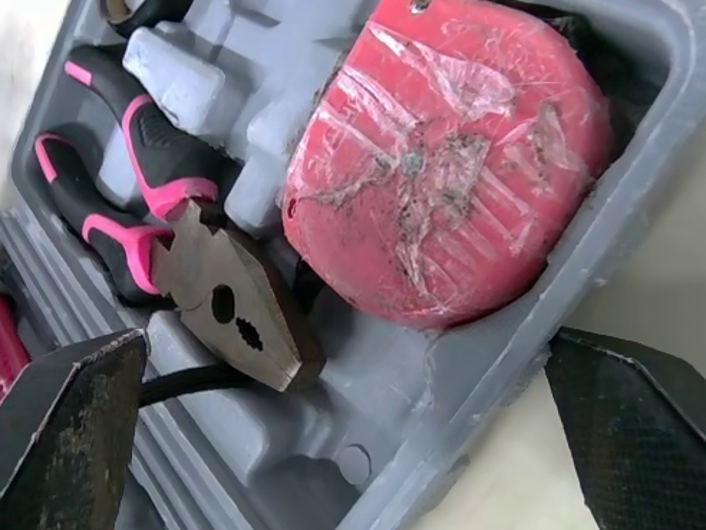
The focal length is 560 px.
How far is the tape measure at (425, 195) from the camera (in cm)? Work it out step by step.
Physical size ≈ 5.3 cm
Edges: (359, 308), (532, 16)
Size in pixels = sqrt((532 - 359)^2 + (308 - 16)^2) = 339 px
Depth = focal length * physical size / size in pixels = 560 * 5.3 / 339 = 8.8 cm
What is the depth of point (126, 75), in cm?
16.0
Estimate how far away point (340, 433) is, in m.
0.120
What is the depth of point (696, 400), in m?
0.065
